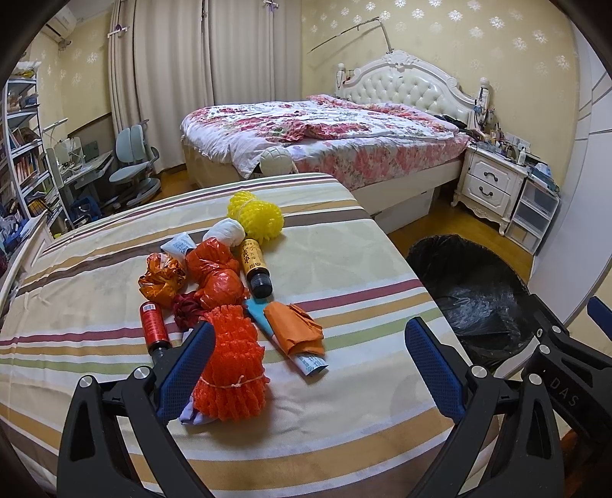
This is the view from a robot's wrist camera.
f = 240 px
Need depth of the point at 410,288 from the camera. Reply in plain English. The point at 410,288 sits about 22.9 centimetres away.
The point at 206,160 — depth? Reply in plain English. It's 112.0 centimetres away.
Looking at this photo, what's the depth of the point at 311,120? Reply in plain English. About 96.0 centimetres.
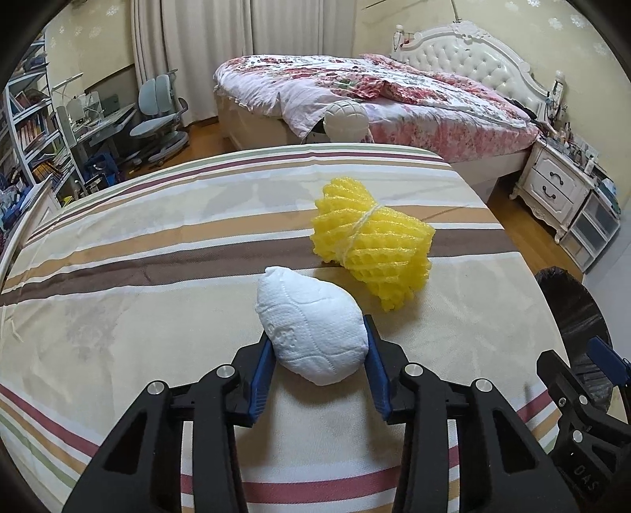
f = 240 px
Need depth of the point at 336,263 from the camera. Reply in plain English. The point at 336,263 sits about 15.8 centimetres away.
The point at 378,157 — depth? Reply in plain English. It's 25.8 centimetres away.
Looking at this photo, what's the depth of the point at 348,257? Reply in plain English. About 12.4 centimetres.
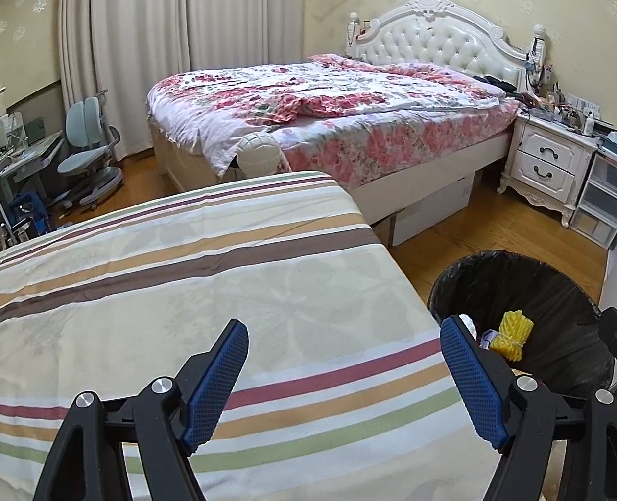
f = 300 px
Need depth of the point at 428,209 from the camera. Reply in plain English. The point at 428,209 sits about 127.5 centimetres away.
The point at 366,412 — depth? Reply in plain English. It's 16.8 centimetres away.
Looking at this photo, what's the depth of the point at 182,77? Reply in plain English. About 162.2 centimetres.
